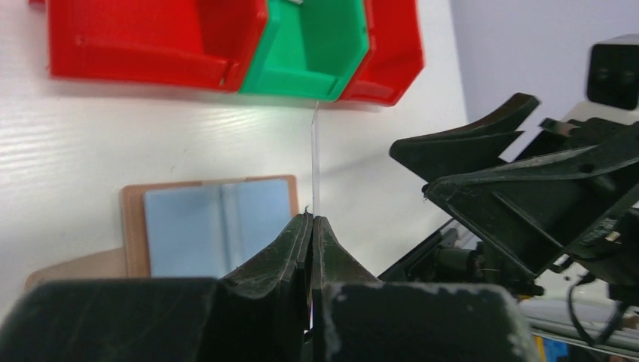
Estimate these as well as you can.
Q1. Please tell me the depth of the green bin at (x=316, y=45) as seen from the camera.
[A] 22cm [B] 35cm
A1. B

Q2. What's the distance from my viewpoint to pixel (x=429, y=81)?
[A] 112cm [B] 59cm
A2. B

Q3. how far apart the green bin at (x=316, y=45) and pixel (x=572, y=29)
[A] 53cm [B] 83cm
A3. A

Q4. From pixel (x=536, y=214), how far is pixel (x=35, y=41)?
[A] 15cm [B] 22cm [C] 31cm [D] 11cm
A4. C

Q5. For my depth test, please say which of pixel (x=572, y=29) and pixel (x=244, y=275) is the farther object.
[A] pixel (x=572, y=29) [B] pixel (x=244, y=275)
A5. A

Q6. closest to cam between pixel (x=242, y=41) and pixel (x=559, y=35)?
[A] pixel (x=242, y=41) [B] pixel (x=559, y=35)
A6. A

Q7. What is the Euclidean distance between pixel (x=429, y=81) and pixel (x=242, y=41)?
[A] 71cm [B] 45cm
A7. B

